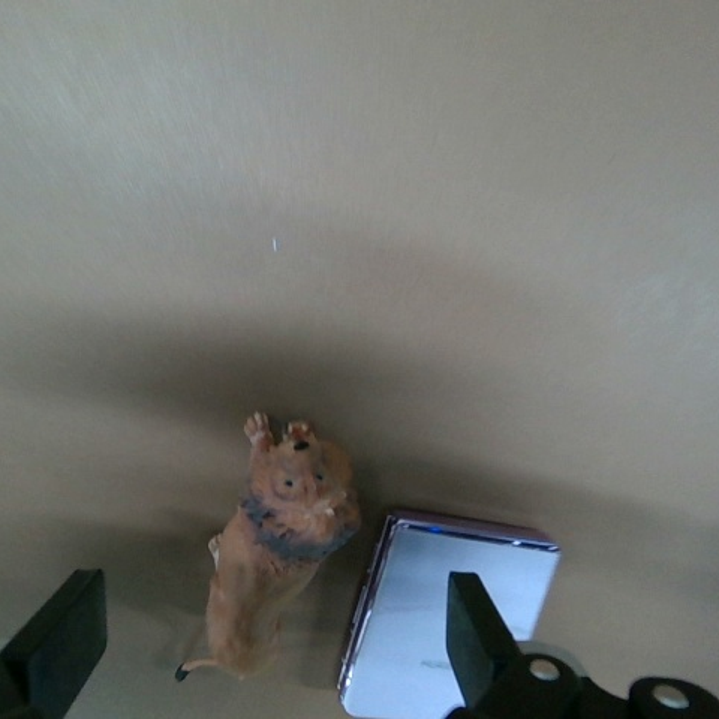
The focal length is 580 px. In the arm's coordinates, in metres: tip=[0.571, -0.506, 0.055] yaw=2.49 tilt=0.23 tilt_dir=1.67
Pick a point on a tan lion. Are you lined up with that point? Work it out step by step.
Tan lion: at (298, 513)
Going straight down, the gripper lands at: (274, 562)
Gap right in the image ≈ 0.007 m
Gap up in the image ≈ 0.019 m
Image right, in the arm's axes = (cos(yaw), sin(yaw)) = (cos(2.49), sin(2.49)) = (-0.795, 0.606)
Image up, in the arm's axes = (-sin(yaw), cos(yaw)) = (-0.606, -0.795)
Move = gap right × image right + gap up × image up = 0.007 × (-0.795, 0.606) + 0.019 × (-0.606, -0.795) = (-0.017, -0.011) m
Goal = tip + move = (0.571, -0.506) + (-0.017, -0.011) = (0.554, -0.517) m
Length of the move = √((-0.017)² + (-0.011)²) = 0.02025 m
Lined up (within 0.02 m)? 0.02025 ≥ 0.02, so no
